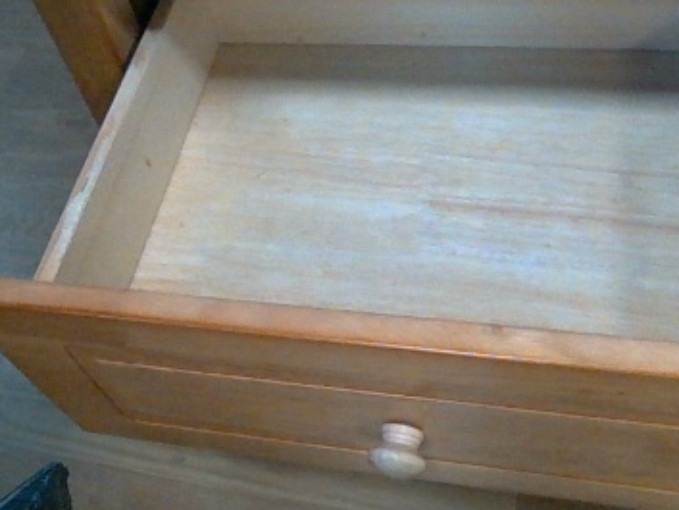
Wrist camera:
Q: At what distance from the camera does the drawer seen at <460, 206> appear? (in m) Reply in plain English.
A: The estimated depth of the drawer seen at <460, 206> from the camera is 0.427 m.
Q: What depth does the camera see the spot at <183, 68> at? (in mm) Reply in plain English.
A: From where the picture was taken, the spot at <183, 68> is about 464 mm away.
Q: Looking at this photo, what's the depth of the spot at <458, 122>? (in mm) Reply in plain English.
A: The spot at <458, 122> sits 459 mm from the camera.
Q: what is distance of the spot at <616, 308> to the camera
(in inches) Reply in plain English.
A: From where the picture was taken, the spot at <616, 308> is about 15.0 in away.
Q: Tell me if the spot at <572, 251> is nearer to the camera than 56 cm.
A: yes
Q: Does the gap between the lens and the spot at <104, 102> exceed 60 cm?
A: no
